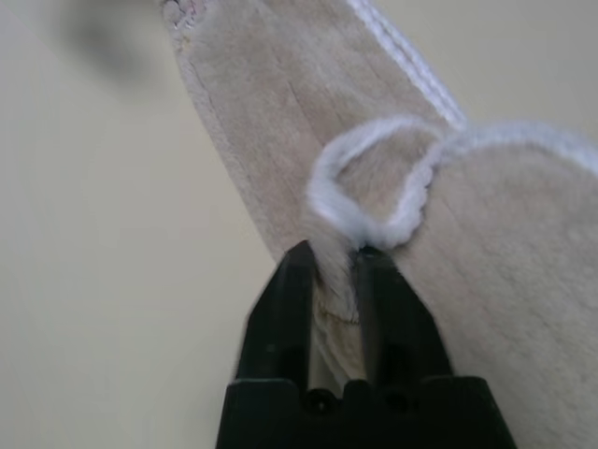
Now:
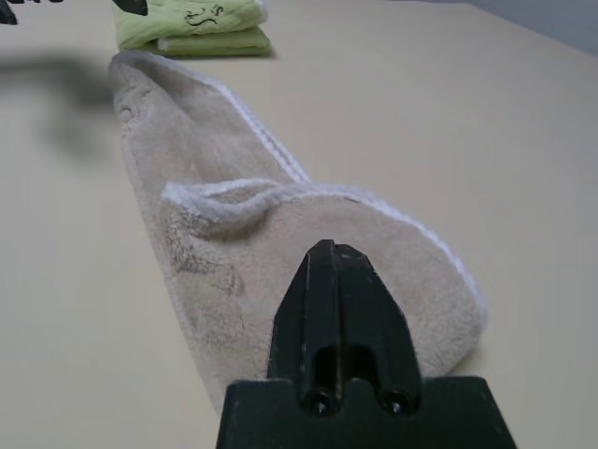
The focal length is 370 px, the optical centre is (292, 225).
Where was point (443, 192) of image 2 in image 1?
out of view
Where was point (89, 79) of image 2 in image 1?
out of view
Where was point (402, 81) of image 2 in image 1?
out of view
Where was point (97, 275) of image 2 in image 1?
[203, 289]
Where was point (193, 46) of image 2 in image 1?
out of view
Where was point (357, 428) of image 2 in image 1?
on the gripper
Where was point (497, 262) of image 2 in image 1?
out of view
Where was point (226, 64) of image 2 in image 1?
out of view
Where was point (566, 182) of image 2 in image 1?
out of view
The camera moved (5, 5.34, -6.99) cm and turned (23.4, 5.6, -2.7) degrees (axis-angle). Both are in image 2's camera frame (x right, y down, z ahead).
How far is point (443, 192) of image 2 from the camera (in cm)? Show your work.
Match in image 1: out of view, so can't triangulate
Estimated depth ~ 28.8 cm
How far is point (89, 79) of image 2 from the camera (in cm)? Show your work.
Match in image 1: out of view, so can't triangulate
Estimated depth ~ 33.9 cm
